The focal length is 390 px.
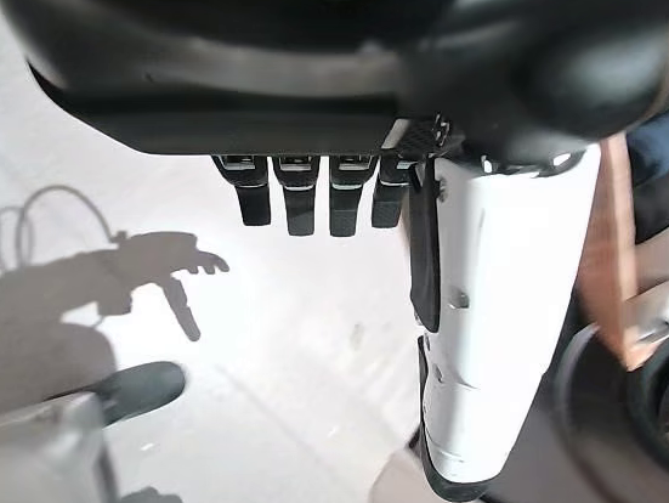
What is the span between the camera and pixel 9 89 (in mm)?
529

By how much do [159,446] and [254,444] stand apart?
0.145 m

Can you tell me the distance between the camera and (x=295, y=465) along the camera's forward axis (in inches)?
26.16

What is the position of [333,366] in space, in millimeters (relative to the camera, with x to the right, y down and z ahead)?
(-3, 206, 700)

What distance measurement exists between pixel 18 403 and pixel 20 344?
80 mm

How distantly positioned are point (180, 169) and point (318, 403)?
456 mm

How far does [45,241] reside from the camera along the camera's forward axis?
54.0 cm

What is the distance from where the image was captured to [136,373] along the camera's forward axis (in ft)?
1.887

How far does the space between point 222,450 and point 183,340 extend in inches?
7.31

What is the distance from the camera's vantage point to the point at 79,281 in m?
0.554

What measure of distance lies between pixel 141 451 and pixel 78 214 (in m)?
0.356

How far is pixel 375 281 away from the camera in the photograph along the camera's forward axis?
0.747 m

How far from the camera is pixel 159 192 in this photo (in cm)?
60.0

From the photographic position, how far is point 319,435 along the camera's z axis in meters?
0.687

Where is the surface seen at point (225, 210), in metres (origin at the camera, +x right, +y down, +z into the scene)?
(-0.178, -0.066, 0.639)

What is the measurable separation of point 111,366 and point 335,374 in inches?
14.14

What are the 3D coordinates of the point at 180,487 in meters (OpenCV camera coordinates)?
(-0.235, 0.360, 0.587)

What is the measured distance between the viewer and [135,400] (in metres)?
0.563
